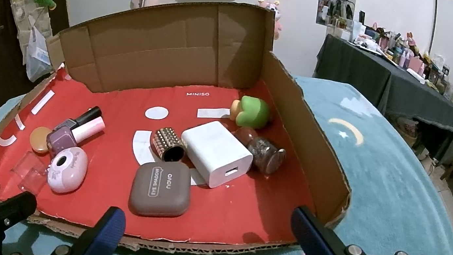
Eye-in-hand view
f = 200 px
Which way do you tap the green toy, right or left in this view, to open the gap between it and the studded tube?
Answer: right
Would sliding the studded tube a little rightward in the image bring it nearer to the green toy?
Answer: yes
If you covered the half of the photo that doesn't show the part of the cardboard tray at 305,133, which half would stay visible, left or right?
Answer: right
